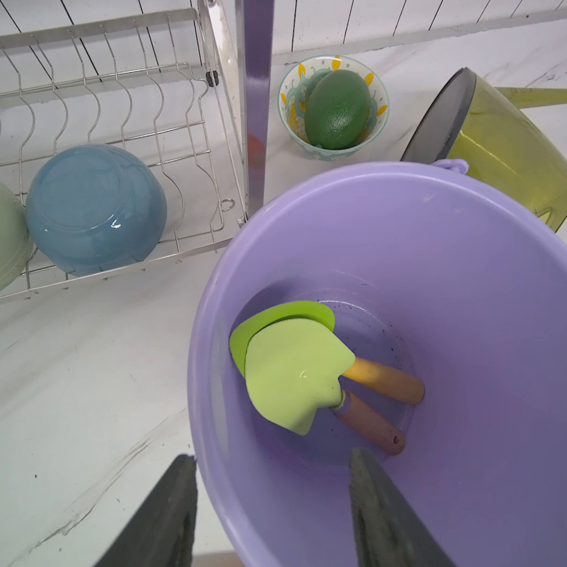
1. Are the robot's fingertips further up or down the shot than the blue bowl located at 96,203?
In the shot, the robot's fingertips appear further down.
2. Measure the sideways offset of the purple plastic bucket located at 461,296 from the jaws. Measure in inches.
Roughly 5.3 in to the right for the purple plastic bucket located at 461,296.
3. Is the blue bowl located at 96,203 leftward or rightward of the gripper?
My answer: left.
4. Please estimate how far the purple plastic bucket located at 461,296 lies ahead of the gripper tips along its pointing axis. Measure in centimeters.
12.6 cm or so.
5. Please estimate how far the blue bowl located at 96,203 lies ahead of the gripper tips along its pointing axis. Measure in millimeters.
It's 187 mm.
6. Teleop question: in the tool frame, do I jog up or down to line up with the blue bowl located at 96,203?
In the gripper's frame, pointing straight at the blue bowl located at 96,203 requires the gripper to move up.
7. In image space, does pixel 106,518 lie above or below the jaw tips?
In the image, pixel 106,518 is below the jaw tips.
